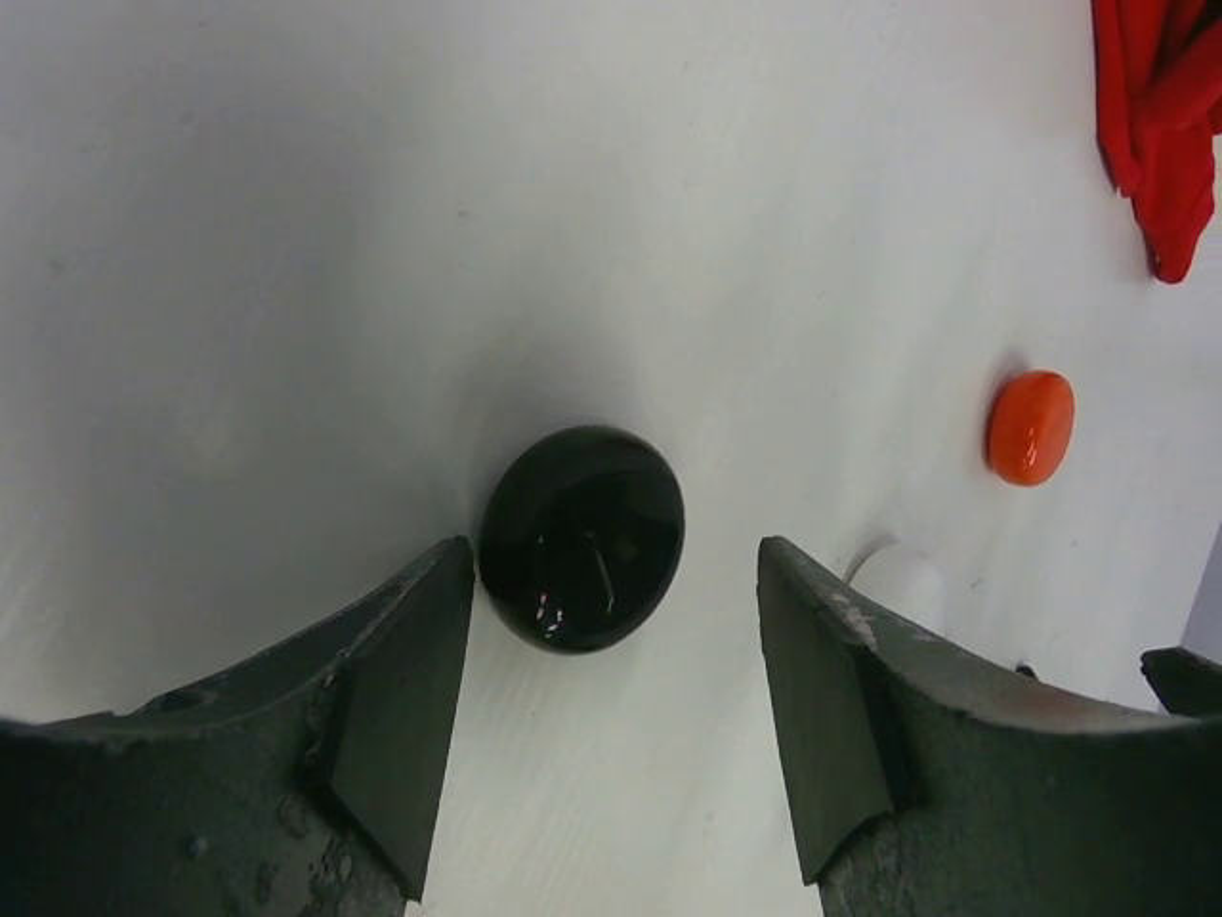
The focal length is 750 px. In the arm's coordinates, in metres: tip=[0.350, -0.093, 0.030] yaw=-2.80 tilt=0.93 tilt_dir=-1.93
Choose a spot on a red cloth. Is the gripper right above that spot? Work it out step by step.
Red cloth: pixel (1156, 46)
Going straight down, the gripper lands at: (600, 549)
Gap right in the image ≈ 0.286 m
Gap up in the image ≈ 0.148 m
Image right, in the arm's axes = (cos(yaw), sin(yaw)) = (cos(-2.80), sin(-2.80)) = (-0.942, -0.335)
Image up, in the arm's axes = (-sin(yaw), cos(yaw)) = (0.335, -0.942)
Move = gap right × image right + gap up × image up = 0.286 × (-0.942, -0.335) + 0.148 × (0.335, -0.942) = (-0.220, -0.235) m
Target = tip + move = (0.350, -0.093) + (-0.220, -0.235) = (0.130, -0.328) m
Length of the move = √((-0.220)² + (-0.235)²) = 0.322 m
Lined up (within 0.02 m)? 0.322 ≥ 0.02, so no
